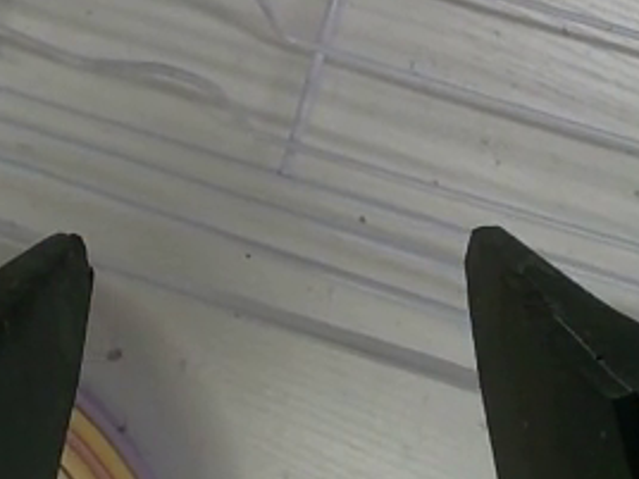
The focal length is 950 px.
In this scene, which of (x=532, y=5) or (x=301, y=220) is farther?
(x=301, y=220)

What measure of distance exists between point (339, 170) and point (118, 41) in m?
0.086

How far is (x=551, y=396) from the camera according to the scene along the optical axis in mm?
101

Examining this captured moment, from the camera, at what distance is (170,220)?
31.8 cm

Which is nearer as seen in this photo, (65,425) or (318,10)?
(65,425)

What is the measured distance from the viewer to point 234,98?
1.010 feet

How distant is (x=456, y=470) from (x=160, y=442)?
10.0cm

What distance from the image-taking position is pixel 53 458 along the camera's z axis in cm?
12.9

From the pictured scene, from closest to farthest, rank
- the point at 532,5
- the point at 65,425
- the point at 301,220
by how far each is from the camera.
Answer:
the point at 65,425 < the point at 532,5 < the point at 301,220

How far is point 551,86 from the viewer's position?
0.295m

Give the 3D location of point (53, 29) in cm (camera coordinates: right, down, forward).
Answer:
(-9.0, -7.1, 31.1)

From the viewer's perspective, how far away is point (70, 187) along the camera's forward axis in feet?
1.050

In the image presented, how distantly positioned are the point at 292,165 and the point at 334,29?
46mm

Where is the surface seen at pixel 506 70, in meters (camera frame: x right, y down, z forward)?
(0.059, -0.054, 0.296)

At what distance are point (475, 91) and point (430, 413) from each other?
0.107 m

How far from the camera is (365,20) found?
29.8 cm

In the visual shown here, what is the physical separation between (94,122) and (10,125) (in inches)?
1.17

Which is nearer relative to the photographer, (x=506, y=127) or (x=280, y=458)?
(x=506, y=127)

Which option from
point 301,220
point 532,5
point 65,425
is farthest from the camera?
point 301,220

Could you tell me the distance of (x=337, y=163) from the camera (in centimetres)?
30.7

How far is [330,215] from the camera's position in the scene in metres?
0.311

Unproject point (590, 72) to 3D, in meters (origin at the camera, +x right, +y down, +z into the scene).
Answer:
(0.085, -0.053, 0.293)

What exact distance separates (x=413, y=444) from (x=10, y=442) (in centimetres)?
22.3
